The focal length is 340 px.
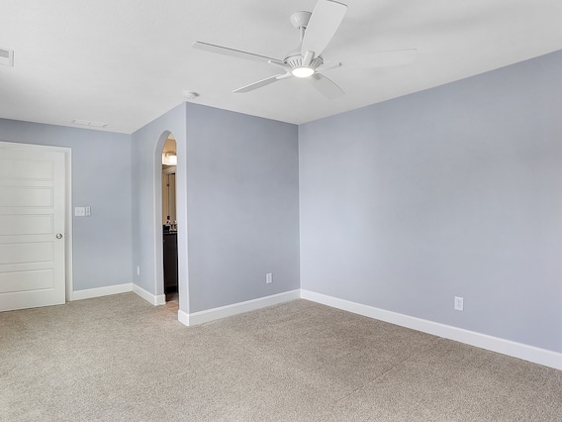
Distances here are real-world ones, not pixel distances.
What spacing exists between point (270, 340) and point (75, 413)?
1578 millimetres

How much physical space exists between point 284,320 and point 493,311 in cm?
198

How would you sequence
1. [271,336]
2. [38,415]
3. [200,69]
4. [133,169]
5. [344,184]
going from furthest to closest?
[133,169] > [344,184] > [271,336] > [200,69] > [38,415]

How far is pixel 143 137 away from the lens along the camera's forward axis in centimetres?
466

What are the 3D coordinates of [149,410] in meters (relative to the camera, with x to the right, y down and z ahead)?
(-0.80, 1.22, 2.12)

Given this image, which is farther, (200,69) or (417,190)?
(417,190)

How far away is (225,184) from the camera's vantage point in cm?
393

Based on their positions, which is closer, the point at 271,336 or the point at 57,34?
the point at 57,34

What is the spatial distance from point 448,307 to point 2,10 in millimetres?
3888

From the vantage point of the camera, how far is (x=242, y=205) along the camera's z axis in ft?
13.4

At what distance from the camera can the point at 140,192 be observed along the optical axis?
4804 mm

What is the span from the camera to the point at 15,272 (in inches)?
167

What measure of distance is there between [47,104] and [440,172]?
4.04m

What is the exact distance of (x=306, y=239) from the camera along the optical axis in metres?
4.61

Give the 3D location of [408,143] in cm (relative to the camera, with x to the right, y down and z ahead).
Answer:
(128, -68, 345)

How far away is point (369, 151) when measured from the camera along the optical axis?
3795 mm

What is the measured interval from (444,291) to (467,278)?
250mm

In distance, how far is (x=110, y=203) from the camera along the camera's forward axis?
4.97 m

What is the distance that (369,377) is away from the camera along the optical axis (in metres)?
2.46

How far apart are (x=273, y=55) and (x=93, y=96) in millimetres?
2000

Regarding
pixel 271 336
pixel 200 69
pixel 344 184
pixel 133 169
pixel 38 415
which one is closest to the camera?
pixel 38 415

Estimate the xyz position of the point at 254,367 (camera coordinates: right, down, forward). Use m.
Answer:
(-0.20, 1.21, 2.67)

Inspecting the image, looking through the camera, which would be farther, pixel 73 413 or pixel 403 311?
pixel 403 311
